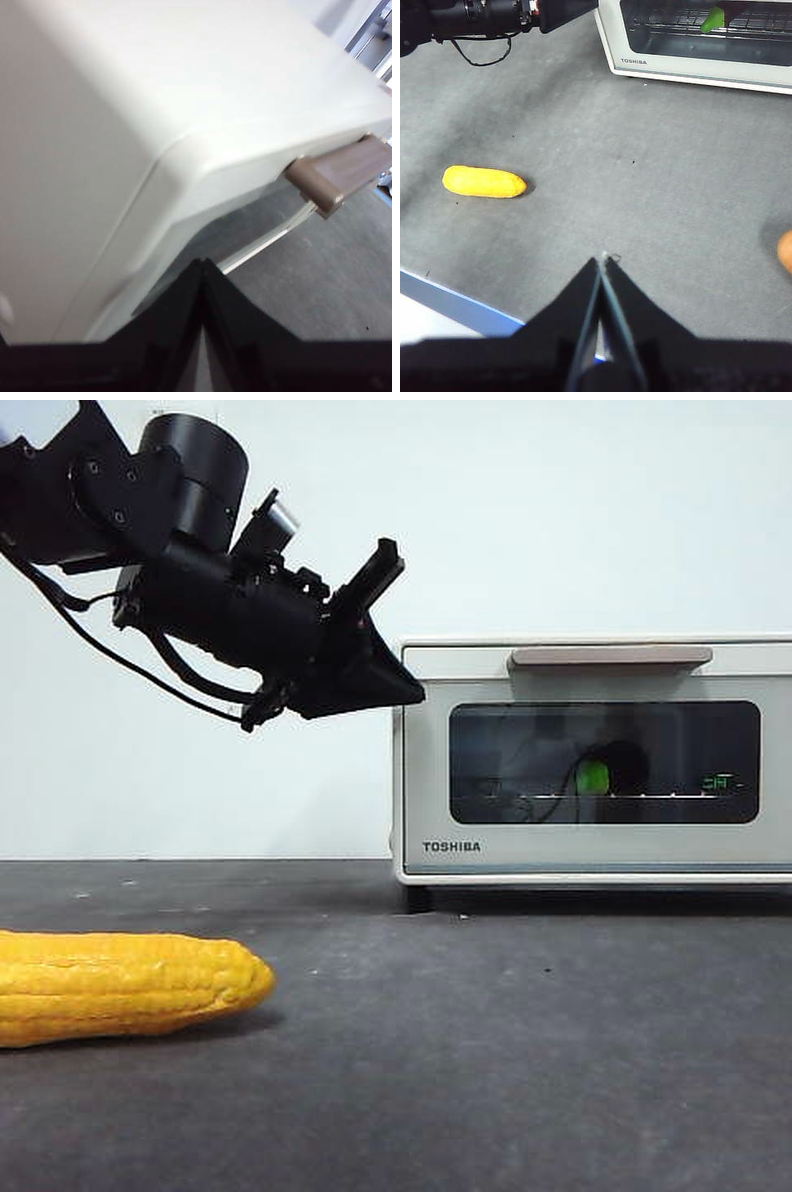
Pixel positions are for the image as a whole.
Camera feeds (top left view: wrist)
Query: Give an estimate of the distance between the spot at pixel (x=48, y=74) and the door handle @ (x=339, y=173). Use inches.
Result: approx 5.2 inches
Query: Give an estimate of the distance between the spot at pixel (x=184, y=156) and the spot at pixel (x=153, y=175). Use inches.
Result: approx 0.4 inches
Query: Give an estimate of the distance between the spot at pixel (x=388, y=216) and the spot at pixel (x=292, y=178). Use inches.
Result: approx 23.8 inches
